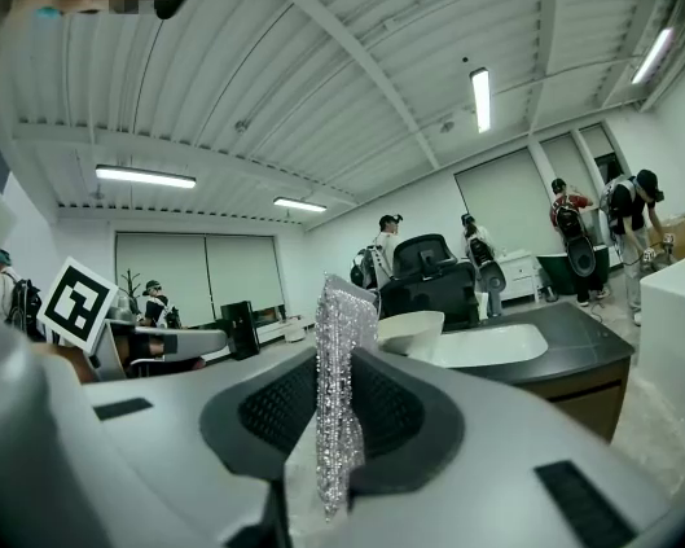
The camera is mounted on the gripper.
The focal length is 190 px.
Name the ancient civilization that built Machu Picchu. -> The Inca
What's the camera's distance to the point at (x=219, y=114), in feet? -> 4.5
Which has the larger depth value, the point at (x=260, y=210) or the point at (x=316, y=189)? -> point at (x=260, y=210)
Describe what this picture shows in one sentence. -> A gripper holds a sparkly silver item in a white room with a sink, a black office chair and several people wearing backpacks and caps.
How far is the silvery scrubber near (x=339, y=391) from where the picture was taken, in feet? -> 0.3
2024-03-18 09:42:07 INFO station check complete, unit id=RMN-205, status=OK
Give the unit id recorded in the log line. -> RMN-205
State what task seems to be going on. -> Gripping a silvery scrubber near a sink
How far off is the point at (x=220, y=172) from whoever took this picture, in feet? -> 7.6
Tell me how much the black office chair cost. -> I can't tell its price from the photo.
